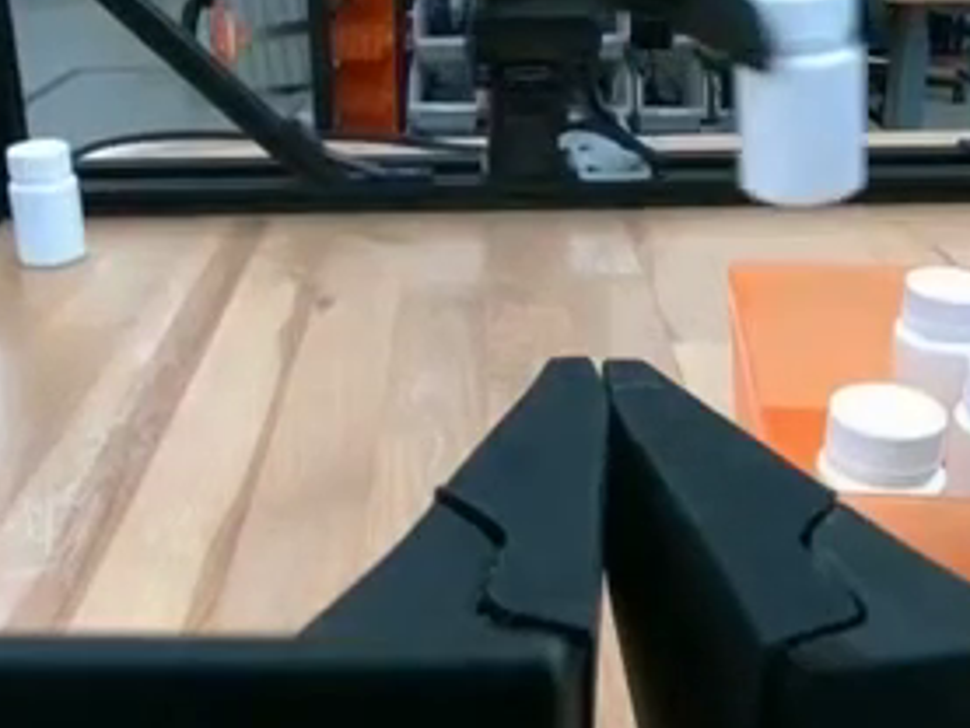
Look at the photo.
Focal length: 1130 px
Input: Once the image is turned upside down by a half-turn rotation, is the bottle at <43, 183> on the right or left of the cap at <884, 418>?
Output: Right
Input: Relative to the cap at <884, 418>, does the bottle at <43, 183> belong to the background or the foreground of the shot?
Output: The background
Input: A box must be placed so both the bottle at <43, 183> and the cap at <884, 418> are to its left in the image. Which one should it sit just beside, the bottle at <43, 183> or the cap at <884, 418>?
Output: The cap
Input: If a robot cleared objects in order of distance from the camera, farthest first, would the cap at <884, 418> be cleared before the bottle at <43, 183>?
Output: No
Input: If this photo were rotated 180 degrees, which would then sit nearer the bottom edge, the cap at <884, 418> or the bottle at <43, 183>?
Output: The bottle
